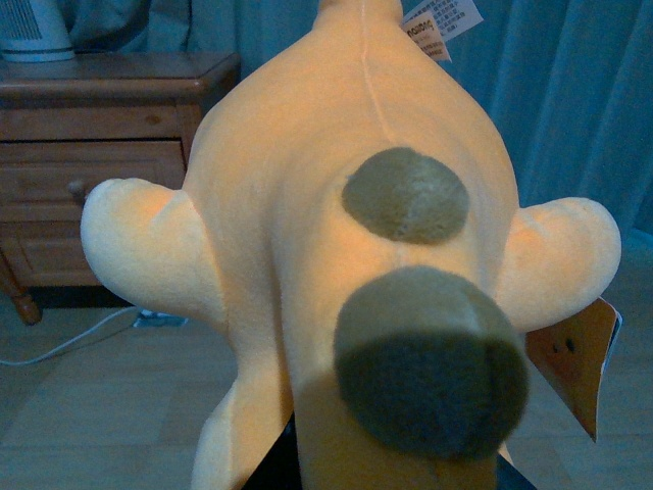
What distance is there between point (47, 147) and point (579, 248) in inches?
33.55

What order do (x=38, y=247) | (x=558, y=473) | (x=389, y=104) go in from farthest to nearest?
(x=38, y=247) > (x=558, y=473) > (x=389, y=104)

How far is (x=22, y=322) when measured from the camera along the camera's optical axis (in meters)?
0.898

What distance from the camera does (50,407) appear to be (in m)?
0.731

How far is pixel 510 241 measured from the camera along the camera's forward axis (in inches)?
4.67

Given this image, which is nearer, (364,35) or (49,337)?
(364,35)

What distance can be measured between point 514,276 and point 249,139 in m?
0.084

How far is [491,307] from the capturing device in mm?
54

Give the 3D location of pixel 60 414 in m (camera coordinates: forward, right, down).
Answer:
(0.716, -0.474, 0.295)

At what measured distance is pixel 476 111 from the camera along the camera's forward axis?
0.121 metres

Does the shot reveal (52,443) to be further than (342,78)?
Yes

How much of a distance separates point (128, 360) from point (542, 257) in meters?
0.866

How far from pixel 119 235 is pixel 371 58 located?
8.6cm

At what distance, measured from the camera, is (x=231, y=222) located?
0.102m

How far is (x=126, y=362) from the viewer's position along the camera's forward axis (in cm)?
81.0

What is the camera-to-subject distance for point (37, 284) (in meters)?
0.885

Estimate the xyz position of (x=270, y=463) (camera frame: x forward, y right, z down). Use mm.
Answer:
(61, -8, 33)
